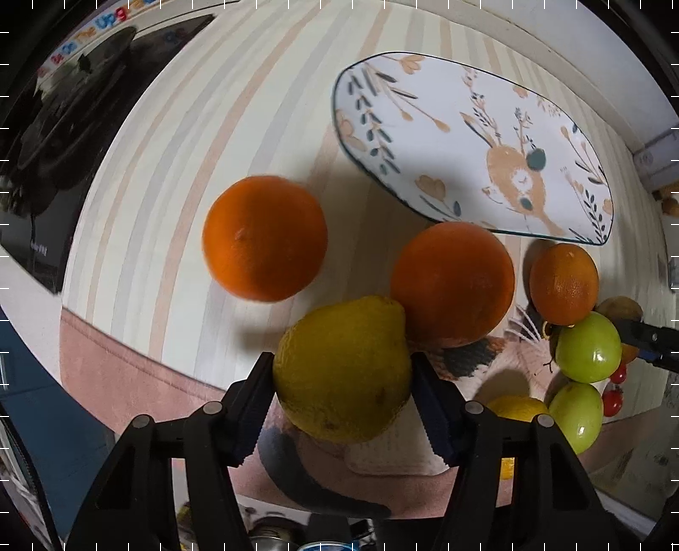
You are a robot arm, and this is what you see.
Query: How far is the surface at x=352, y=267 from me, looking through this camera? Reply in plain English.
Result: 0.152 metres.
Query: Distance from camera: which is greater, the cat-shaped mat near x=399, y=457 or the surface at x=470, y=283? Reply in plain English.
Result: That would be the cat-shaped mat near x=399, y=457.
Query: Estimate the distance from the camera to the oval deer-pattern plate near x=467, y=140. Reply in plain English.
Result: 0.154 metres.
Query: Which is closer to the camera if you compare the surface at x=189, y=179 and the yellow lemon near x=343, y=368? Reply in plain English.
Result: The yellow lemon near x=343, y=368 is closer.
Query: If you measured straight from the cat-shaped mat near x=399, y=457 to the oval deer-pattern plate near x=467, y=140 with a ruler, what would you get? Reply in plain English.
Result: ~0.230 metres
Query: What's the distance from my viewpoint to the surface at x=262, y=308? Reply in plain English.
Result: The surface at x=262, y=308 sits about 0.148 metres away.
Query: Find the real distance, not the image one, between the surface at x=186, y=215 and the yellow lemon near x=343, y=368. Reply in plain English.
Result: My estimate is 0.146 metres.
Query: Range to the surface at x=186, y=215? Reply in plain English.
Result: Maybe 0.150 metres.
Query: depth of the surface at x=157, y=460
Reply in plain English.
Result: Estimated at 0.048 metres.
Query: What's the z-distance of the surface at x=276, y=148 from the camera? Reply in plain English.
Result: The camera is 0.156 metres from the surface at x=276, y=148.
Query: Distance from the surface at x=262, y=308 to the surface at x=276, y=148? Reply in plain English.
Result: Straight line: 0.107 metres.
